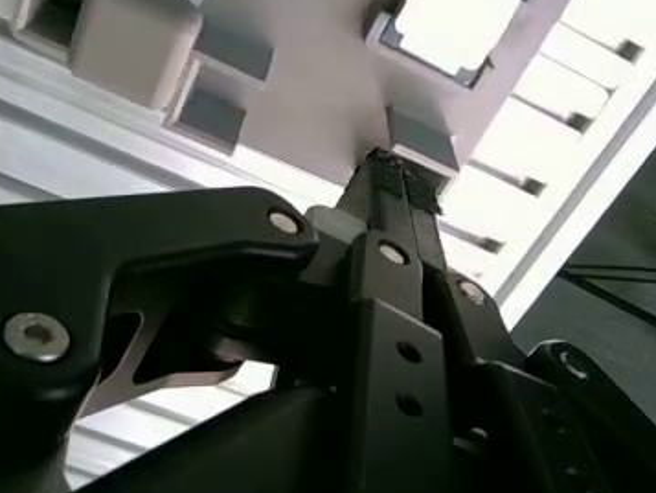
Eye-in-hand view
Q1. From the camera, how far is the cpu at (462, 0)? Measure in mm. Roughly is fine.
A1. 305

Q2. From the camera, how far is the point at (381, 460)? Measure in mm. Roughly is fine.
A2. 73

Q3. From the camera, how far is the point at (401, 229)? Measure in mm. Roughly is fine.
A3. 138

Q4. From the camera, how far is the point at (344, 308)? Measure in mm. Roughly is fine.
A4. 104

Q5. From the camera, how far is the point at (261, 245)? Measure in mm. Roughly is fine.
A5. 104

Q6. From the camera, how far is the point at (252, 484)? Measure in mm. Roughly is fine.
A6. 72

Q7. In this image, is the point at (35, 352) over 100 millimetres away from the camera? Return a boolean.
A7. false

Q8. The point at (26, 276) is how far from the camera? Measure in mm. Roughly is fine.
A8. 79

